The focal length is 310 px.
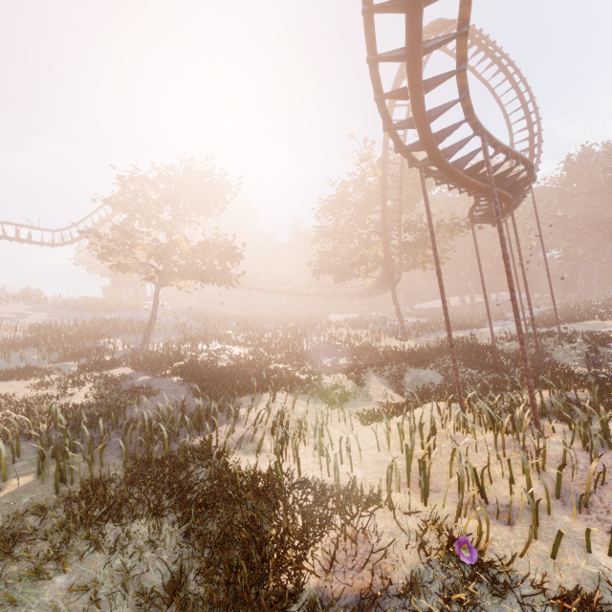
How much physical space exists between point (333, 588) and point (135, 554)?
3.75 m

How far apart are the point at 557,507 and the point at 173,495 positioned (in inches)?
320

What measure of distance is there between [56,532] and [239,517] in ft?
11.2

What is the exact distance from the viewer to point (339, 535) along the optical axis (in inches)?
214

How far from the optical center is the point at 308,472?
7691 mm

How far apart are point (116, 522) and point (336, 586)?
4564mm

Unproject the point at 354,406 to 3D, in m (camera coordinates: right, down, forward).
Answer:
(2.42, 5.06, 15.34)

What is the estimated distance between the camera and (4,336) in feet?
88.2

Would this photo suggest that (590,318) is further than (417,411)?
Yes

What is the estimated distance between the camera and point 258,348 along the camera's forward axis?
93.4 ft

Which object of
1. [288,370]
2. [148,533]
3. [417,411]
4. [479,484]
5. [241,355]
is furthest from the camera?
[241,355]

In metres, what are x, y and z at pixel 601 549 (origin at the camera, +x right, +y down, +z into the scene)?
(4.94, 4.06, 5.11)

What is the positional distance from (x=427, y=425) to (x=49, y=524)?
1030cm

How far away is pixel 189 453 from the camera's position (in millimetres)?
9156

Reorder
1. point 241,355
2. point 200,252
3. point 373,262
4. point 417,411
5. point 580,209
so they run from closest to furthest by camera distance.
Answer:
point 417,411
point 200,252
point 241,355
point 373,262
point 580,209

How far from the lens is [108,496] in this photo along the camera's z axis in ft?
20.9

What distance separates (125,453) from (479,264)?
788 inches

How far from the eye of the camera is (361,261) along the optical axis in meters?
29.7

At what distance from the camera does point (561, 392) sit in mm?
12188

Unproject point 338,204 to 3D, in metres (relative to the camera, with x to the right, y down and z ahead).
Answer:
(3.41, -10.54, 31.66)

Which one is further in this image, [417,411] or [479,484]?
[417,411]

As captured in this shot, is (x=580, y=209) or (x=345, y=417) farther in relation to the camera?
(x=580, y=209)

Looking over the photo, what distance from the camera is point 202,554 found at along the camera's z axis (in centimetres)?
571
